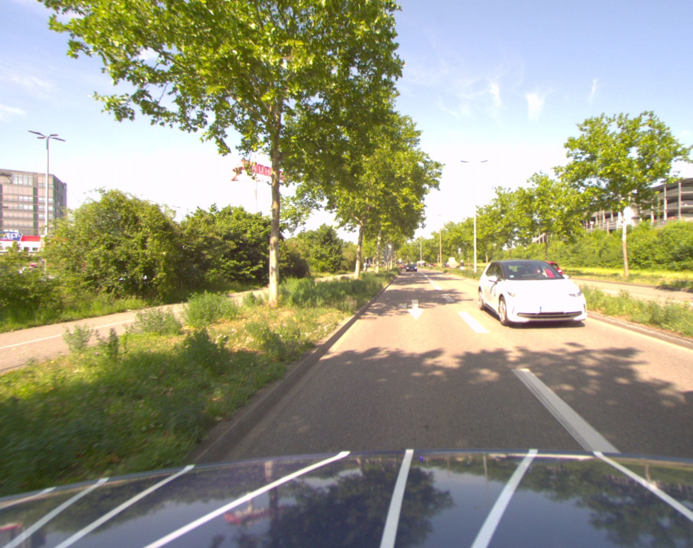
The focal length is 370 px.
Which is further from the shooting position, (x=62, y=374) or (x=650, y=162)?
(x=650, y=162)

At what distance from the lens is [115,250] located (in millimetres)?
14293

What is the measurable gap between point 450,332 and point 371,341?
183 cm

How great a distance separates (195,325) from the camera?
9.03 m

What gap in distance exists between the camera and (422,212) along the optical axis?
3966cm

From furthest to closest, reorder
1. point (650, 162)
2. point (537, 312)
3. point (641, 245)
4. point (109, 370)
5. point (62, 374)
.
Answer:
point (641, 245) > point (650, 162) > point (537, 312) > point (62, 374) > point (109, 370)

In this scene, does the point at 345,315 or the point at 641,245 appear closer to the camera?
the point at 345,315

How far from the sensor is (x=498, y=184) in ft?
167

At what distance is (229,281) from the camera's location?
24867mm

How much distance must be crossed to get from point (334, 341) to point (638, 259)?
44.1 m

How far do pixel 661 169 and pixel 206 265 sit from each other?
2657 cm

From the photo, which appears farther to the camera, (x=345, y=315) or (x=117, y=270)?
(x=117, y=270)

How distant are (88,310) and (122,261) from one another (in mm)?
1919

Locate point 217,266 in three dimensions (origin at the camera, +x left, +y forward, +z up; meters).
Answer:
(6.31, 20.25, 0.37)

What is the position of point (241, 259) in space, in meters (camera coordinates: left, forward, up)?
(6.01, 23.56, 0.87)

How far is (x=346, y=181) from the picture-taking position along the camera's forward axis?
11.6m

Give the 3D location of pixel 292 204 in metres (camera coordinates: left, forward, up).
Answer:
(3.23, 24.81, 4.54)

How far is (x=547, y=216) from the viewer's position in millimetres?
32934

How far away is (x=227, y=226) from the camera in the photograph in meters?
22.6

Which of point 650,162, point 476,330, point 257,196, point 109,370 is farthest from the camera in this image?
point 257,196

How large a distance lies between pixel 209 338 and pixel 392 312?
5.50 m

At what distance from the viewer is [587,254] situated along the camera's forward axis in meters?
46.9

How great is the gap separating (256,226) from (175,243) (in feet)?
22.9
